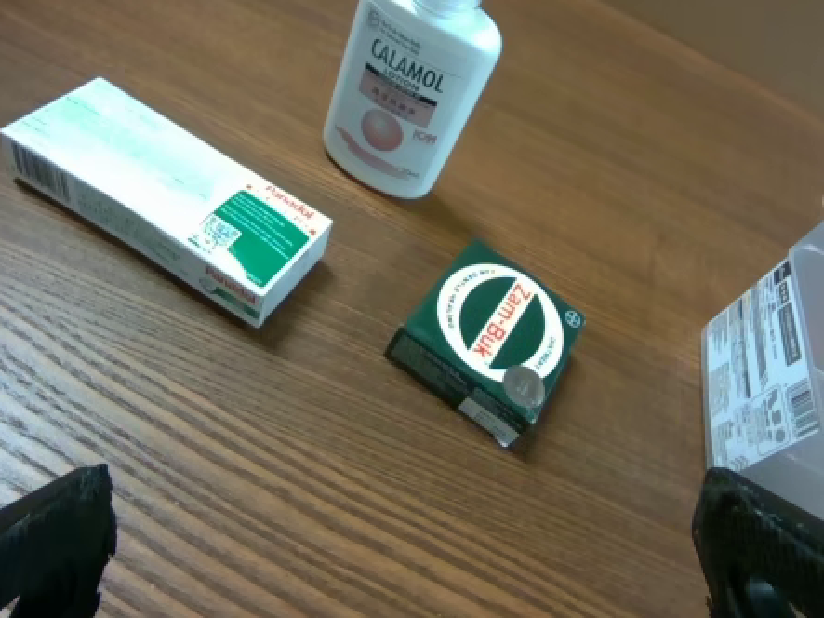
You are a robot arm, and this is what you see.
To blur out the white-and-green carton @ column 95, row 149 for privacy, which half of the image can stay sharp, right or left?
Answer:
Right
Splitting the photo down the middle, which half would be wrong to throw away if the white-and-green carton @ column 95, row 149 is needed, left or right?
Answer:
Left
